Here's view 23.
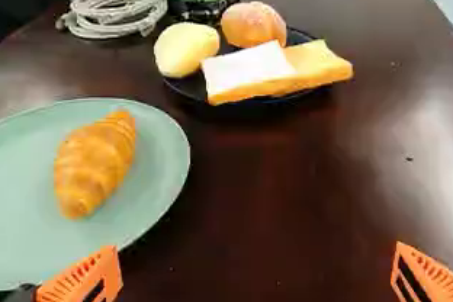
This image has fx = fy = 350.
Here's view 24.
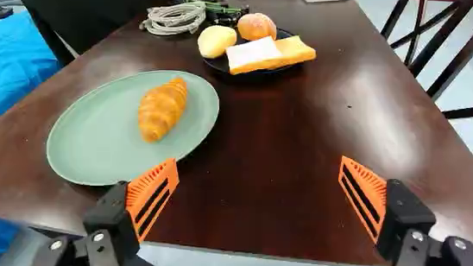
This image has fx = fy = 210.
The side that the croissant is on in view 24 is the left.
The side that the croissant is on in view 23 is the left.
